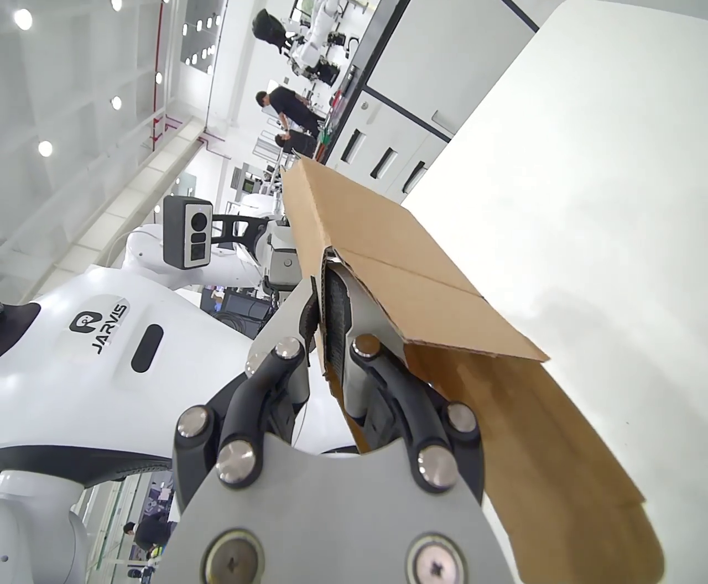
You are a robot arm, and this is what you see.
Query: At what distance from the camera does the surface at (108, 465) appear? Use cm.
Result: About 30.8 cm
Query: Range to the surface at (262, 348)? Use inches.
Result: About 3.6 in
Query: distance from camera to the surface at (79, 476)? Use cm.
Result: About 29.5 cm
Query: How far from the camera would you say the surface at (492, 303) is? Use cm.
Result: About 42.0 cm
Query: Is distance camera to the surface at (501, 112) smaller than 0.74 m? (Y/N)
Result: Y
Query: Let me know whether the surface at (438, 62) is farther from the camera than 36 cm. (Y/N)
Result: Y
